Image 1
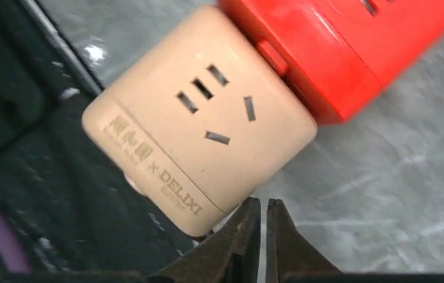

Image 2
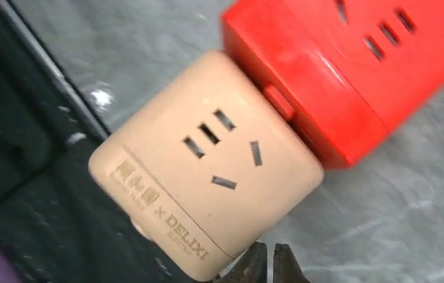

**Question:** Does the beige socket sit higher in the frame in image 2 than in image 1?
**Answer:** no

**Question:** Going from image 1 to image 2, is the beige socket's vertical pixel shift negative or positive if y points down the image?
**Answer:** positive

